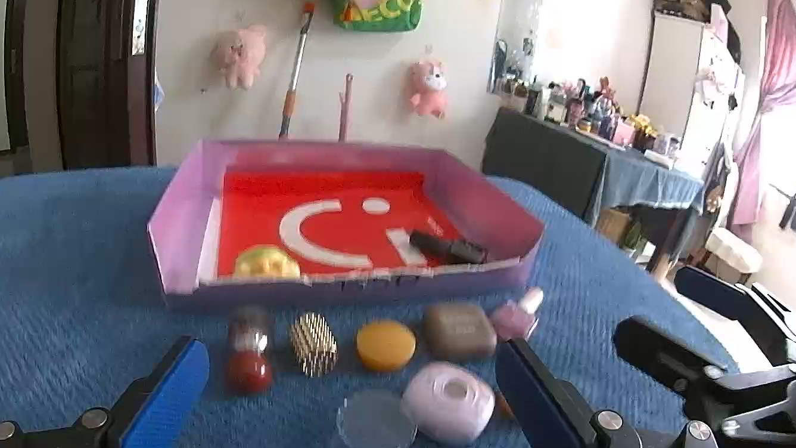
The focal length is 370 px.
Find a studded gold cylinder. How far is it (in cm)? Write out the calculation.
Position in the image: (311, 337)
Opposite edges: (302, 314), (325, 373)
Size in pixels = sqrt((325 - 302)^2 + (373 - 314)^2) = 63 px
True size ≈ 3.9 cm
Depth = focal length * true size / size in pixels = 370 * 3.9 / 63 = 22.9 cm
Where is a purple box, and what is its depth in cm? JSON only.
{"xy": [185, 221], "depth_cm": 32.0}
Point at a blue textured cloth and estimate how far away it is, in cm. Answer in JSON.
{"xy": [36, 294], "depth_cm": 22.3}
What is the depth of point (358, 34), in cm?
126.3
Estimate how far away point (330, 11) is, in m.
1.195
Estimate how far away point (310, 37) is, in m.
1.230
